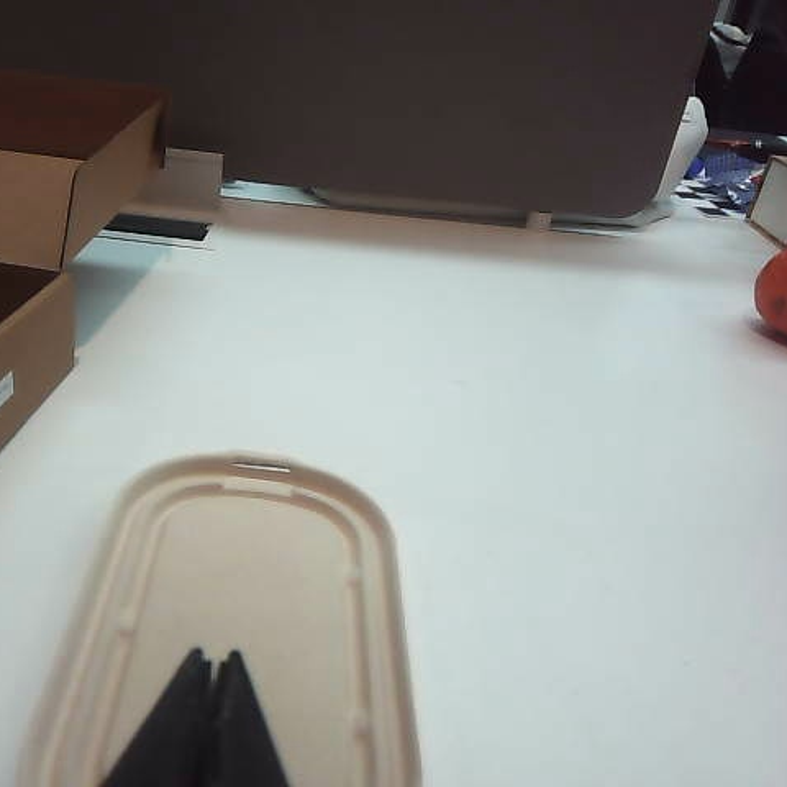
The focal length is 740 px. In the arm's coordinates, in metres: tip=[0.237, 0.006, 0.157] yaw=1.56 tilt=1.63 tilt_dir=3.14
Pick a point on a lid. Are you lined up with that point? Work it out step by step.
Lid: at (245, 630)
Spot straight below the gripper: below the picture
Gap right in the picture ~ 0.002 m
Gap up in the picture ~ 0.144 m
Picture right, in the arm's axes = (cos(yaw), sin(yaw)) = (cos(1.56), sin(1.56)) = (0.011, 1.000)
Picture up, in the arm's axes = (-sin(yaw), cos(yaw)) = (-1.000, 0.011)
Move = gap right * picture right + gap up * picture up = 0.002 * (0.011, 1.000) + 0.144 * (-1.000, 0.011) = (-0.144, 0.004) m
Goal = tip + move = (0.237, 0.006) + (-0.144, 0.004) = (0.093, 0.010) m
Length of the move = sqrt((-0.144)**2 + 0.004**2) = 0.144 m
Lined up (within 0.02 m)? 0.144 >= 0.02, so no
